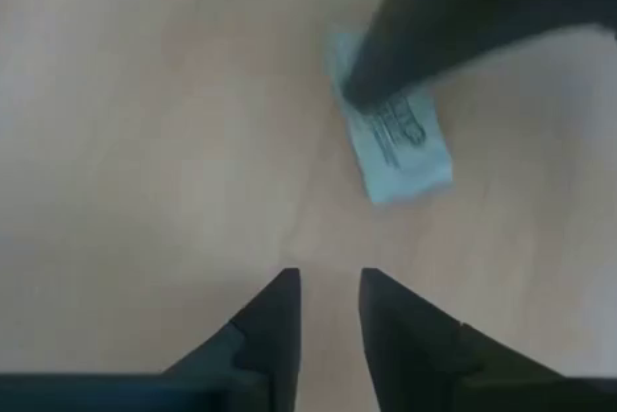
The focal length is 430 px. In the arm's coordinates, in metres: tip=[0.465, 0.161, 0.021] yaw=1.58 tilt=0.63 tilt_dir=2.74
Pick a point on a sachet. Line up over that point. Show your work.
Sachet: at (396, 140)
Spot straight below the gripper: (298, 306)
Error right in the image: about 0.037 m
Error up in the image: about 0.060 m
Image right, in the arm's axes = (cos(yaw), sin(yaw)) = (cos(1.58), sin(1.58)) = (-0.009, 1.000)
Image up, in the arm's axes = (-sin(yaw), cos(yaw)) = (-1.000, -0.009)
Move = error right * image right + error up * image up = 0.037 * (-0.009, 1.000) + 0.060 * (-1.000, -0.009) = (-0.060, 0.036) m
Goal = tip + move = (0.465, 0.161) + (-0.060, 0.036) = (0.405, 0.197) m
Distance to move = sqrt((-0.060)^2 + 0.036^2) = 0.070 m
Lined up to begin with (within 0.02 m)? 0.070 >= 0.02, so no
